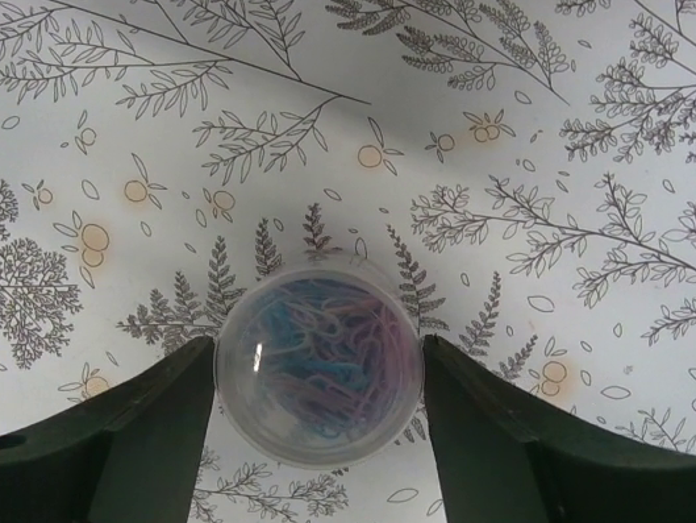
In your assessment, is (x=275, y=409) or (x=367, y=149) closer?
(x=275, y=409)

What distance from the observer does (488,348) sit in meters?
0.196

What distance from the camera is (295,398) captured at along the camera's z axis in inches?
5.58

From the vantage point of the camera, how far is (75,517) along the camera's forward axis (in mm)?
64

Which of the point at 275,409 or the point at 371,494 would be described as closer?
the point at 275,409

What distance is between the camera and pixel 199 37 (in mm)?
186

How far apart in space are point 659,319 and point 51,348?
233mm

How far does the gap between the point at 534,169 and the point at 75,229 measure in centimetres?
17.2

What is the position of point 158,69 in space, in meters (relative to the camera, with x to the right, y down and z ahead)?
(-0.069, -0.070, 0.187)

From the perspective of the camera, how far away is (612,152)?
18.9 cm

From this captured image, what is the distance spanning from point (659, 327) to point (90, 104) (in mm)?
227

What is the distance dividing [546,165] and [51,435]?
174 millimetres

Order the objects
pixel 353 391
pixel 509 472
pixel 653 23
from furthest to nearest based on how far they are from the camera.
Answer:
1. pixel 653 23
2. pixel 353 391
3. pixel 509 472

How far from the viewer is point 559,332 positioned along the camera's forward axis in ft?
0.641

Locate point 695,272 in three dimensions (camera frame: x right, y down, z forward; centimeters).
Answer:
(12.6, 0.4, 19.3)

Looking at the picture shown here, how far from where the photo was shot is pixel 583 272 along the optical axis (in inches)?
7.60

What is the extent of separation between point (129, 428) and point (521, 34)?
177mm

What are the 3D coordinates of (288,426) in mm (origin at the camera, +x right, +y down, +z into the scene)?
(-17, 46, 142)

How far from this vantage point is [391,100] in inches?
7.39

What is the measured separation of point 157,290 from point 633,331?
180 millimetres

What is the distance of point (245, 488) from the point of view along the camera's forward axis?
20.2cm

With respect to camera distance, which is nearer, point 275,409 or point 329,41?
point 275,409

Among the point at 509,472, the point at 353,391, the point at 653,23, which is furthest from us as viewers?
the point at 653,23
